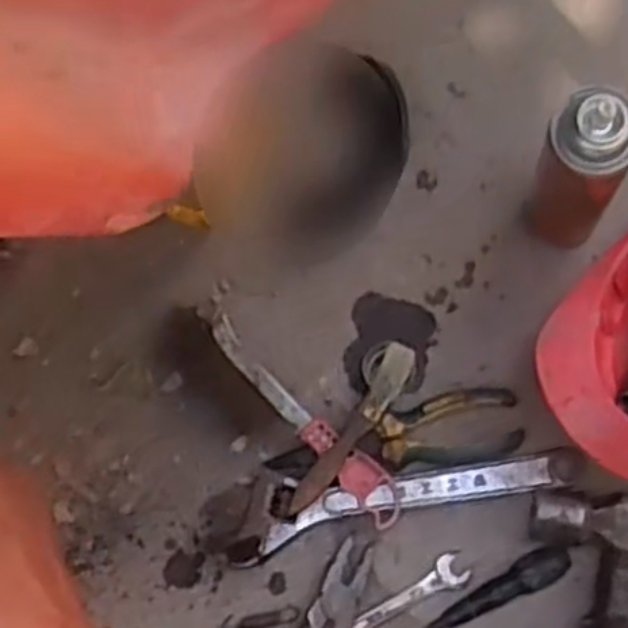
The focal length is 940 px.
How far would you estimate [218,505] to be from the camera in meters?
0.718

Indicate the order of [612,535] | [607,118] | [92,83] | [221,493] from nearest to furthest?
[92,83]
[607,118]
[612,535]
[221,493]

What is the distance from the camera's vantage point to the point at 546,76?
0.767 metres

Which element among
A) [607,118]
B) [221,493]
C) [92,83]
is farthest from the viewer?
[221,493]

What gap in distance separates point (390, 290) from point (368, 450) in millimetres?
128

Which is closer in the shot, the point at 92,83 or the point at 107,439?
the point at 92,83

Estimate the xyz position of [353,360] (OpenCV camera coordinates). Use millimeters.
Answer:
(32, 37, 738)

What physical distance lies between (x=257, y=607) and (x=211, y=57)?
0.590m

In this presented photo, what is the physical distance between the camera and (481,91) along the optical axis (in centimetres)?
77.1

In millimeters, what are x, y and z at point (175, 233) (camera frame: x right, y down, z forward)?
(-109, -64, 773)

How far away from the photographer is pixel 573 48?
30.26 inches

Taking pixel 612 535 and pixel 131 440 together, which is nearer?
pixel 612 535

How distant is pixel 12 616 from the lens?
33.7 cm

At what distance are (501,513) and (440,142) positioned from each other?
300 mm

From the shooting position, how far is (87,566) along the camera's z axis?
2.370ft

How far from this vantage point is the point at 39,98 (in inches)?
6.18

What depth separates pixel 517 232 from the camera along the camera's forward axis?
0.746 m

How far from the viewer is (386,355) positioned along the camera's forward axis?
0.716m

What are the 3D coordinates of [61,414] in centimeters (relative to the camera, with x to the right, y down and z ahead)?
(-19.3, 7.8, 75.2)

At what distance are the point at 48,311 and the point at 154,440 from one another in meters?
0.137

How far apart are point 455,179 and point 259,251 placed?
169 mm

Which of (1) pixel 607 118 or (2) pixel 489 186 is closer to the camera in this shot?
(1) pixel 607 118

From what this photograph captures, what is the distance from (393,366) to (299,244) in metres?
0.126
